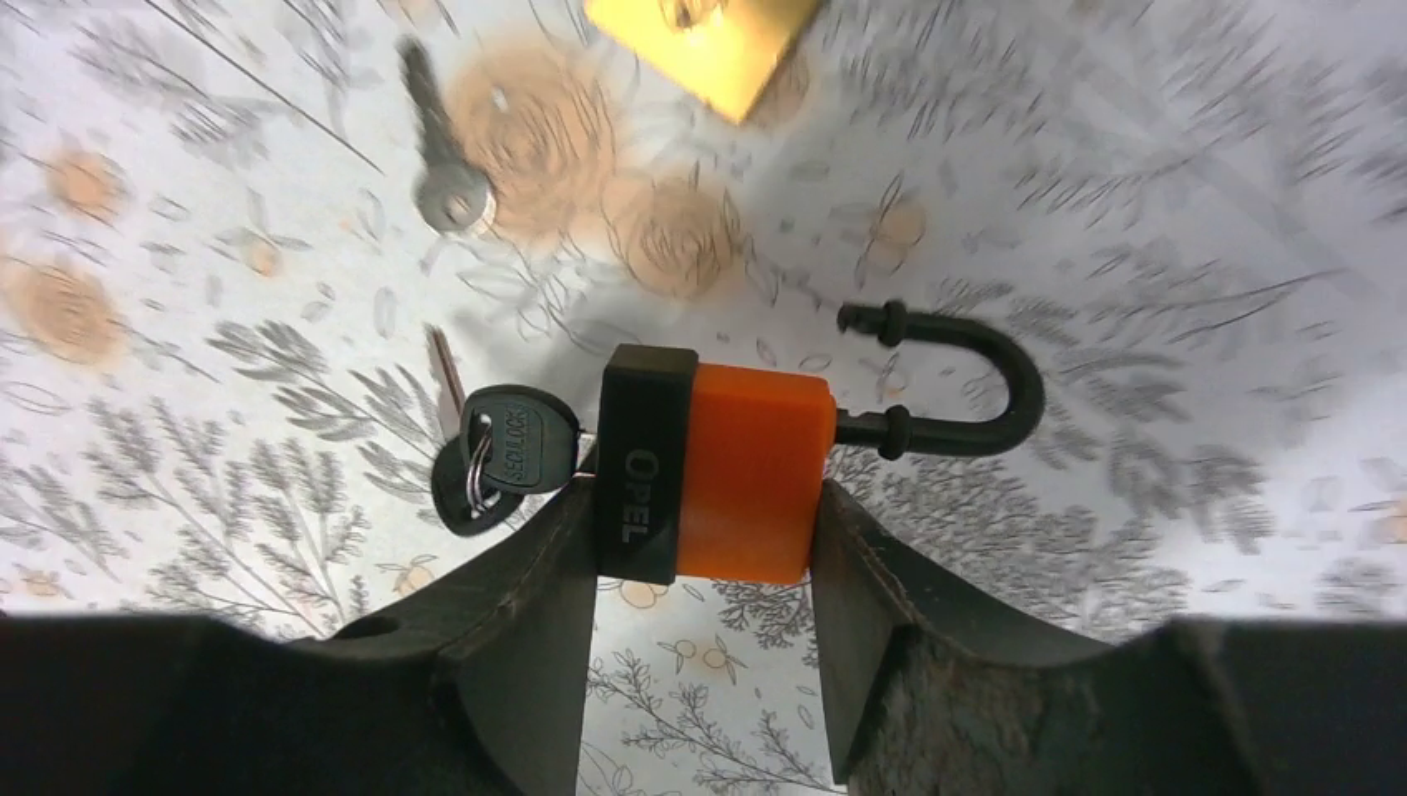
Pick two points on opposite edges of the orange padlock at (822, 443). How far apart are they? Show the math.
Physical size: about 8.7 cm
Endpoints: (596, 484), (1042, 404)
Size in the image = sqrt((1042 - 596)^2 + (484 - 404)^2) = 453 px
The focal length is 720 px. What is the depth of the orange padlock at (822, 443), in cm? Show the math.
Depth = focal length * physical size / size in the image = 720 * 8.7 / 453 = 13.8 cm
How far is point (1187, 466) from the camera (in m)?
0.175
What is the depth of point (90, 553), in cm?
22.3
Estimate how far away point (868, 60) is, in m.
0.153
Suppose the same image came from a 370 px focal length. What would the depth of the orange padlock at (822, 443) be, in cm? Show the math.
Depth = focal length * physical size / size in the image = 370 * 8.7 / 453 = 7.1 cm
